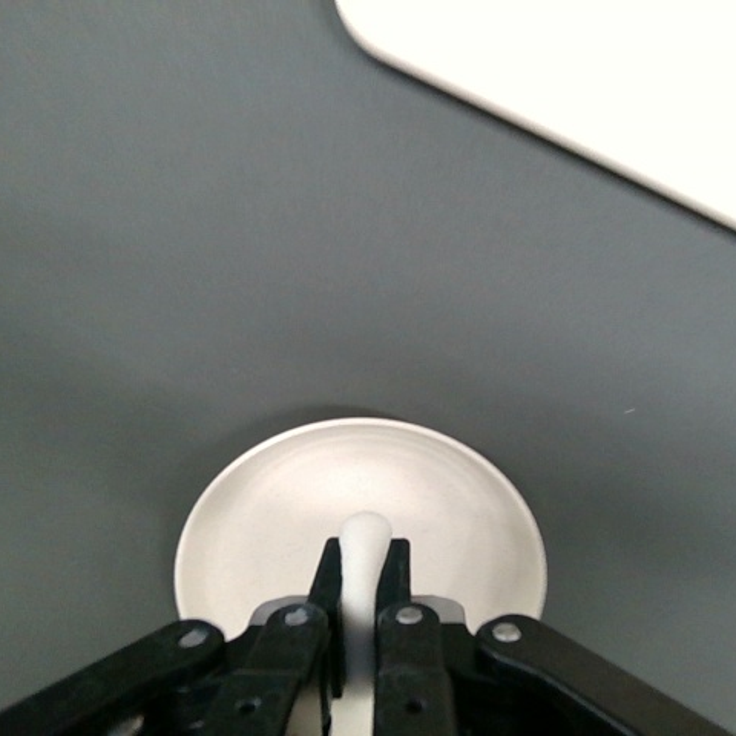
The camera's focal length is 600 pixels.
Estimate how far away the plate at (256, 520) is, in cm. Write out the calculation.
True size: about 18.2 cm
Edge pixels: (183, 530), (535, 521)
Apparent size = sqrt((535 - 183)^2 + (530 - 521)^2) = 352 px
Depth = focal length * true size / apparent size = 600 * 18.2 / 352 = 31.0 cm
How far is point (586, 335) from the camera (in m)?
0.31
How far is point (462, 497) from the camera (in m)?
0.32
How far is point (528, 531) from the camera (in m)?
0.31
